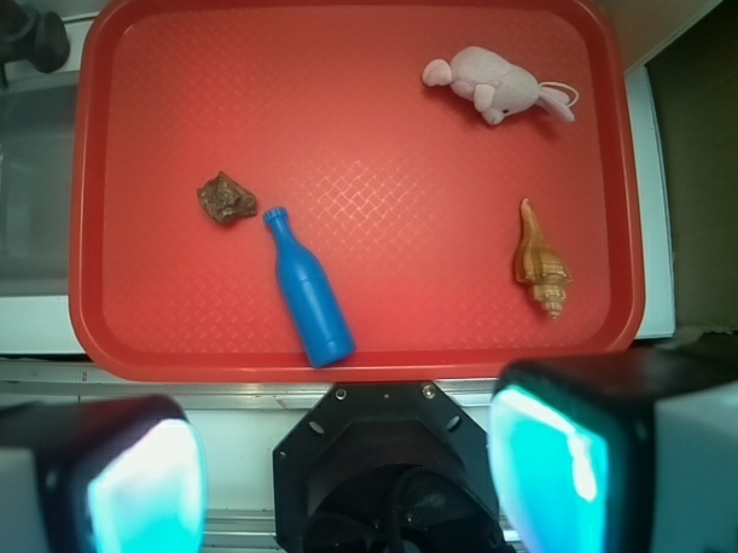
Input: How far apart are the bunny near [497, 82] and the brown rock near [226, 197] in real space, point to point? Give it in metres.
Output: around 0.216 metres
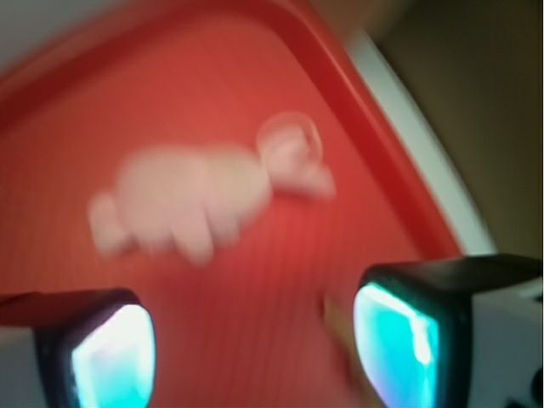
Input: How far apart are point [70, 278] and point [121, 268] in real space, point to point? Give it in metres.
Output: around 0.026 metres
